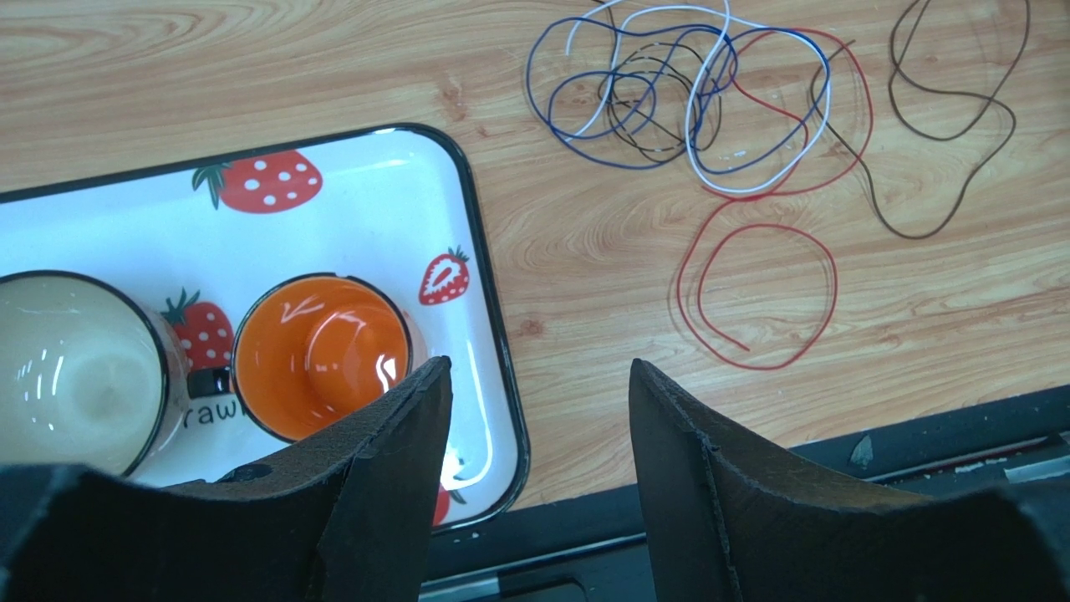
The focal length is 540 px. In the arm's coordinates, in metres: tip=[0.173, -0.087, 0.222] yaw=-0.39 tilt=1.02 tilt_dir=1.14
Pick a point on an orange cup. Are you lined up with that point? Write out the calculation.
Orange cup: at (315, 357)
Spot straight below the gripper: (519, 380)
Offset right in the image ≈ -0.131 m
Offset up in the image ≈ 0.013 m
Image right, in the arm's axes = (cos(yaw), sin(yaw)) = (cos(-0.39), sin(-0.39)) = (0.925, -0.380)
Image up, in the arm's axes = (-sin(yaw), cos(yaw)) = (0.380, 0.925)
Move = offset right × image right + offset up × image up = -0.131 × (0.925, -0.380) + 0.013 × (0.380, 0.925) = (-0.116, 0.062) m
Target = tip + move = (0.173, -0.087) + (-0.116, 0.062) = (0.057, -0.025) m
Distance to move = √((-0.116)² + 0.062²) = 0.132 m
Lined up (within 0.02 m)? 0.132 ≥ 0.02, so no
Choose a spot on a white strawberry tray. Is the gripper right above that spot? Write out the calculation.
White strawberry tray: at (483, 289)
Spot straight below the gripper: (519, 380)
Offset right in the image ≈ -0.024 m
Offset up in the image ≈ 0.059 m
Image right, in the arm's axes = (cos(yaw), sin(yaw)) = (cos(-0.39), sin(-0.39)) = (0.925, -0.380)
Image up, in the arm's axes = (-sin(yaw), cos(yaw)) = (0.380, 0.925)
Move = offset right × image right + offset up × image up = -0.024 × (0.925, -0.380) + 0.059 × (0.380, 0.925) = (0.000, 0.064) m
Target = tip + move = (0.173, -0.087) + (0.000, 0.064) = (0.173, -0.023) m
Distance to move = √(0.000² + 0.064²) = 0.064 m
Lined up (within 0.02 m)? 0.064 ≥ 0.02, so no
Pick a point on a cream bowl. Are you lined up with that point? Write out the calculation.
Cream bowl: at (75, 376)
Spot straight below the gripper: (519, 380)
Offset right in the image ≈ -0.274 m
Offset up in the image ≈ 0.000 m
Image right, in the arm's axes = (cos(yaw), sin(yaw)) = (cos(-0.39), sin(-0.39)) = (0.925, -0.380)
Image up, in the arm's axes = (-sin(yaw), cos(yaw)) = (0.380, 0.925)
Move = offset right × image right + offset up × image up = -0.274 × (0.925, -0.380) + 0.000 × (0.380, 0.925) = (-0.253, 0.104) m
Target = tip + move = (0.173, -0.087) + (-0.253, 0.104) = (-0.080, 0.017) m
Distance to move = √((-0.253)² + 0.104²) = 0.274 m
Lined up (within 0.02 m)? 0.274 ≥ 0.02, so no
